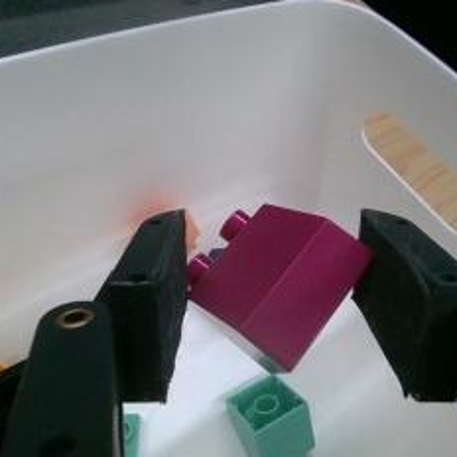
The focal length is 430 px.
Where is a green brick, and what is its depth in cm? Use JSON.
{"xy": [270, 414], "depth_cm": 20.9}
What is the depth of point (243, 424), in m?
0.21
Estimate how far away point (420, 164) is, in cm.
37.5
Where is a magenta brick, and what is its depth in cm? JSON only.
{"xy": [276, 280], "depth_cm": 9.0}
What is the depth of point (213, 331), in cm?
25.6
